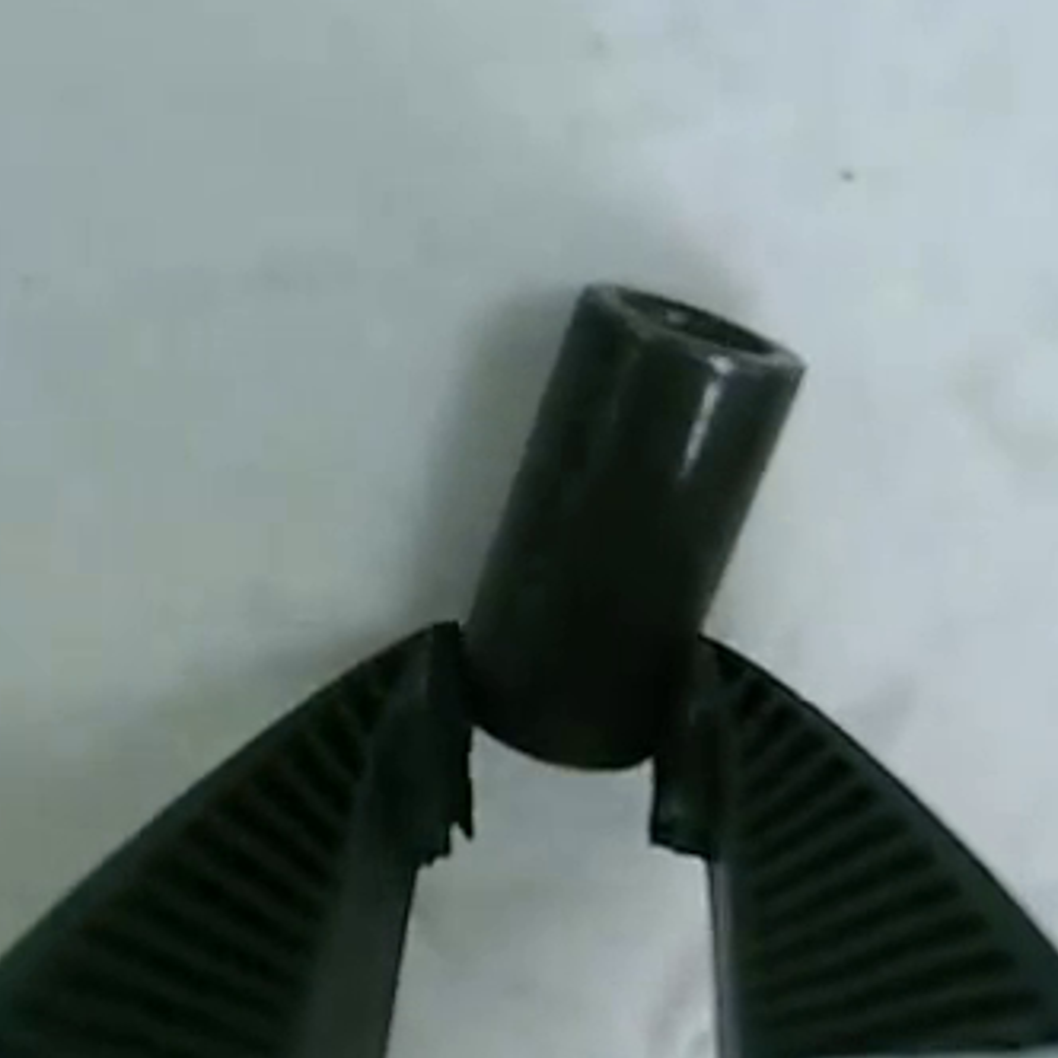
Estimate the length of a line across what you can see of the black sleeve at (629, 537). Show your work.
Physical size ≈ 1.9 cm
Edge pixels: (511, 494), (723, 573)
Size in the image = √((723 - 511)² + (573 - 494)²) = 226 px
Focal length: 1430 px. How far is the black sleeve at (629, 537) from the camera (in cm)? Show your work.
Depth = focal length × physical size / size in the image = 1430 × 1.9 / 226 = 12.0 cm
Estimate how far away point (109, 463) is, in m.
0.14
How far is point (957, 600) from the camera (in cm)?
13.7
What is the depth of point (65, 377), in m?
0.13
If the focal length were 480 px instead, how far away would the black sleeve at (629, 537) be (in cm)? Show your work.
Depth = focal length × physical size / size in the image = 480 × 1.9 / 226 = 4.0 cm
